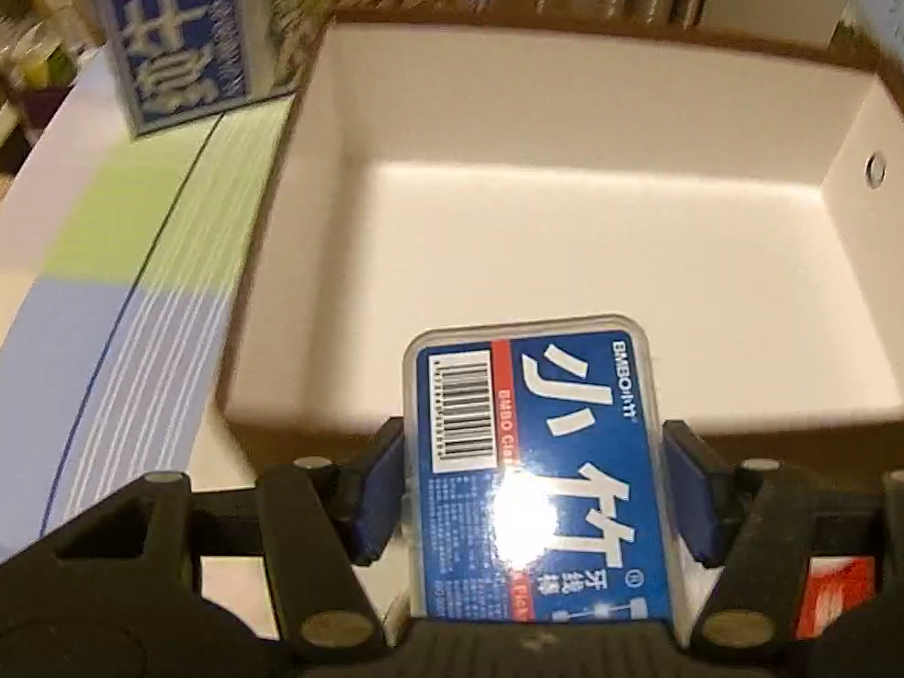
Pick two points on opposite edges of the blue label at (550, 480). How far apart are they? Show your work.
True span ~ 4.6 cm
Edge pixels: (419, 491), (654, 472)
Span in the image = sqrt((654 - 419)**2 + (491 - 472)**2) = 236 px
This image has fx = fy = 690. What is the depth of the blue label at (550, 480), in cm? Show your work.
Distance from the camera = focal length * true span / span in the image = 690 * 4.6 / 236 = 13.4 cm
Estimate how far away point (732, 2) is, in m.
1.23
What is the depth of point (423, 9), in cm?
35.0
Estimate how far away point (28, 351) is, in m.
0.31
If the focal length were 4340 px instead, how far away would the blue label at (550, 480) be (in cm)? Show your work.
Distance from the camera = focal length * true span / span in the image = 4340 * 4.6 / 236 = 84.6 cm
